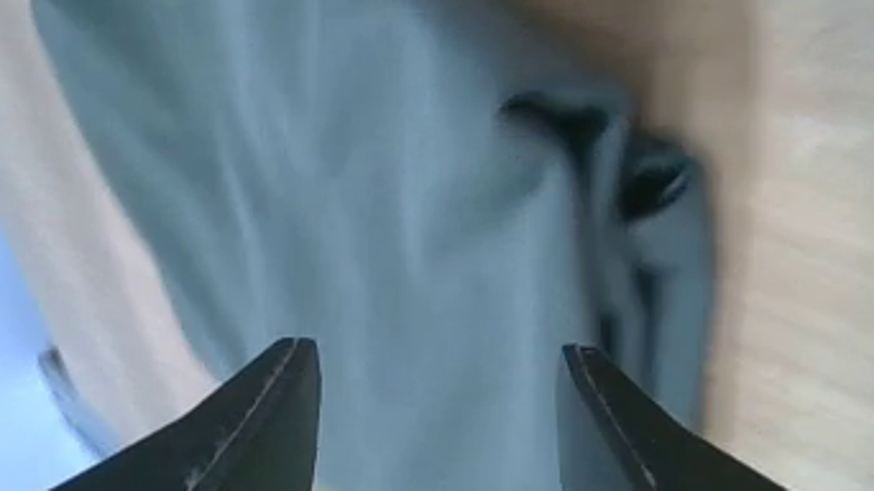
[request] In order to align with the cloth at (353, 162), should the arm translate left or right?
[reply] left
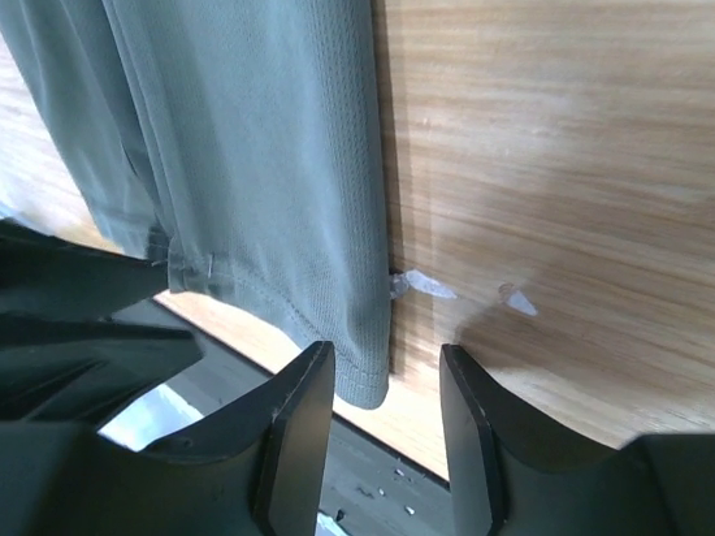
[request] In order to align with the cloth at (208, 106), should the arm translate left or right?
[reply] left
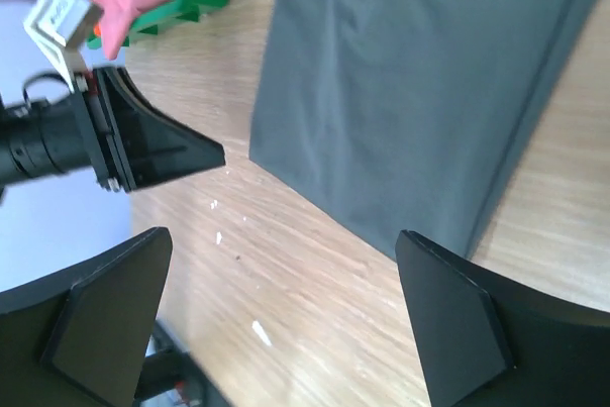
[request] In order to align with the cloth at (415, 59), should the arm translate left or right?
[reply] right
